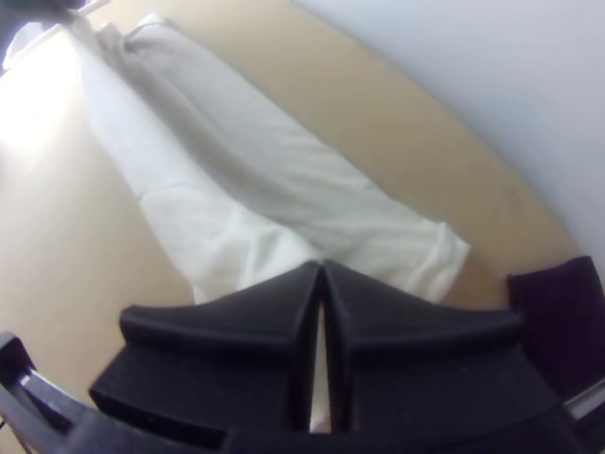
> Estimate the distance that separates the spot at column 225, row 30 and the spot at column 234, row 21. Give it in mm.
33 mm
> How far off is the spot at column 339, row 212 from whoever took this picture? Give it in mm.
279 mm
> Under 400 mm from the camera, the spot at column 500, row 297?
yes
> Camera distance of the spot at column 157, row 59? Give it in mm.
340 mm
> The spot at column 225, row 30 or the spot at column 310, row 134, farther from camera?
the spot at column 225, row 30
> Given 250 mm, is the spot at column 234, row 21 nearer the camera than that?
no
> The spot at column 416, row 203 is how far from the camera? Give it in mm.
295 mm
